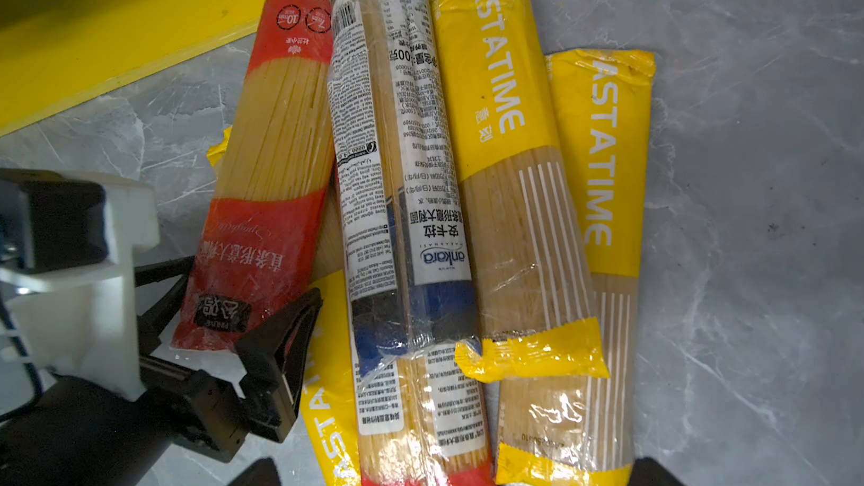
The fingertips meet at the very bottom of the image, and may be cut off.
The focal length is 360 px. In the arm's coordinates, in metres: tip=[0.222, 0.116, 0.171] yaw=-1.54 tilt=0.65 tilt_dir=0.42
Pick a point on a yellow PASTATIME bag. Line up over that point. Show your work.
Yellow PASTATIME bag: pixel (564, 419)
Where the gripper would land: (509, 385)
Offset right in the image ≈ 0.034 m
Offset up in the image ≈ -0.016 m
Image right, in the arm's axes = (cos(yaw), sin(yaw)) = (cos(-1.54), sin(-1.54)) = (0.031, -1.000)
Image up, in the arm's axes = (-sin(yaw), cos(yaw)) = (1.000, 0.031)
Move = offset right · image right + offset up · image up = 0.034 · (0.031, -1.000) + (-0.016) · (1.000, 0.031) = (-0.015, -0.034) m
Target = tip + move = (0.222, 0.116) + (-0.015, -0.034) = (0.207, 0.082) m
Length of the move = √((-0.015)² + (-0.034)²) = 0.037 m
Lined up to begin with (within 0.02 m)? 0.037 ≥ 0.02, so no
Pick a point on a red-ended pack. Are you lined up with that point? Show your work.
Red-ended pack: pixel (260, 233)
Where the gripper would land: (509, 385)
Offset right in the image ≈ -0.158 m
Offset up in the image ≈ 0.093 m
Image right, in the arm's axes = (cos(yaw), sin(yaw)) = (cos(-1.54), sin(-1.54)) = (0.031, -1.000)
Image up, in the arm's axes = (-sin(yaw), cos(yaw)) = (1.000, 0.031)
Move = offset right · image right + offset up · image up = -0.158 · (0.031, -1.000) + 0.093 · (1.000, 0.031) = (0.088, 0.161) m
Target = tip + move = (0.222, 0.116) + (0.088, 0.161) = (0.310, 0.277) m
Length of the move = √(0.088² + 0.161²) = 0.183 m
Lined up (within 0.02 m)? 0.183 ≥ 0.02, so no
